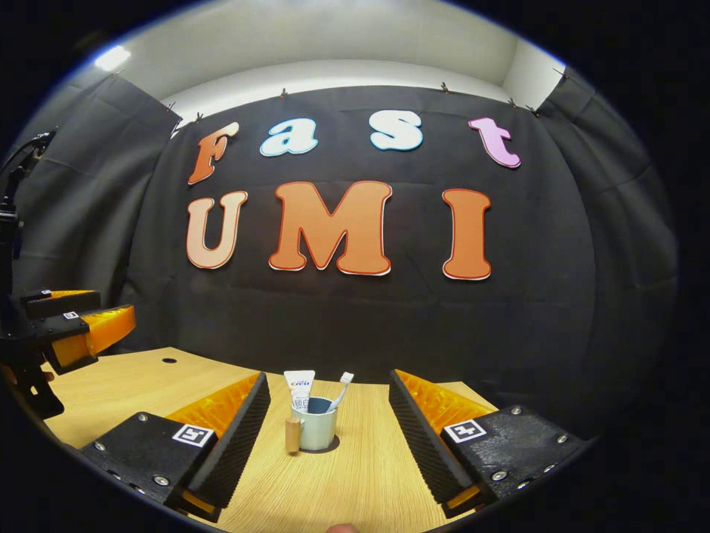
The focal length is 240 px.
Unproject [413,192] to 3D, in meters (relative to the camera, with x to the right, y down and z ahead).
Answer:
(0.184, -0.255, 0.686)

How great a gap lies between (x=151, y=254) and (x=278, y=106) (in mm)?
958

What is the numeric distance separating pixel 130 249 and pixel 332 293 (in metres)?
0.955

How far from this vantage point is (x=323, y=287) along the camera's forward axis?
26.74 inches

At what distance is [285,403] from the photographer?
1.524 feet

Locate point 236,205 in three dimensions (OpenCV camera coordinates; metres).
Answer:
(-0.418, -0.254, 0.747)

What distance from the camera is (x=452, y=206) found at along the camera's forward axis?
0.669 m

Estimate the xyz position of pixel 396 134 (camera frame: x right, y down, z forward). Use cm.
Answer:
(16.5, -53.9, 72.8)

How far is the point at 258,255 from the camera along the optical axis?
71.1 cm

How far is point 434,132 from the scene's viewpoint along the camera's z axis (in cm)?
71.8

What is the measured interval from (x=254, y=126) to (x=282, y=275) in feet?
2.524

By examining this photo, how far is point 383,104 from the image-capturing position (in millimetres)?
762

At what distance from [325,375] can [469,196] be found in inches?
30.86

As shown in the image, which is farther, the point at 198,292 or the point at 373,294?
the point at 198,292

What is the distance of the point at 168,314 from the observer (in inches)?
29.66

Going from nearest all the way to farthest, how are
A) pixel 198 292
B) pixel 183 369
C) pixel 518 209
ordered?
pixel 183 369
pixel 518 209
pixel 198 292

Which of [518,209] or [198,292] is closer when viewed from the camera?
[518,209]

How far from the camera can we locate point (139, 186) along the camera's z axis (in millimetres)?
711

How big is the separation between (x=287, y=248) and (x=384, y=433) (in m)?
0.620

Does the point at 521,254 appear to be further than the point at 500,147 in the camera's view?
No

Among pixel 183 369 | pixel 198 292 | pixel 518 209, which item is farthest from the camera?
pixel 198 292

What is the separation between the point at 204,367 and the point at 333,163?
2.939 feet

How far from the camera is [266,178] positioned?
2.444ft
